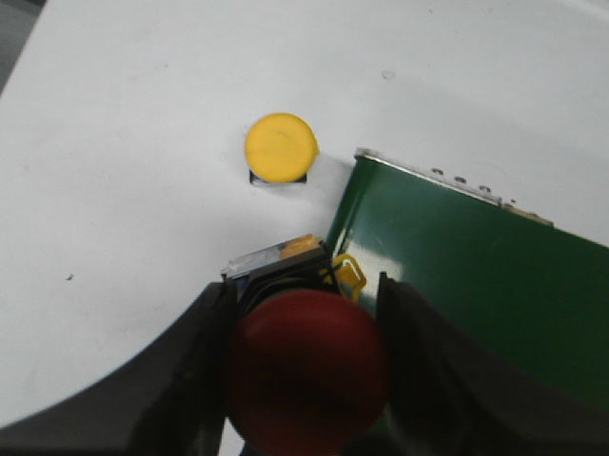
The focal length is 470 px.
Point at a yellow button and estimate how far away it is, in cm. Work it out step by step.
Pixel: (282, 149)
Edges: (245, 147), (317, 147)
Size in pixels = 317 - 245 = 72 px
True size: about 3.8 cm
Distance from the camera = focal length * true size / size in pixels = 470 * 3.8 / 72 = 24.8 cm
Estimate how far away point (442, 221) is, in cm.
25.2
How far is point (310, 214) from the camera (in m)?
0.319
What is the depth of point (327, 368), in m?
0.102
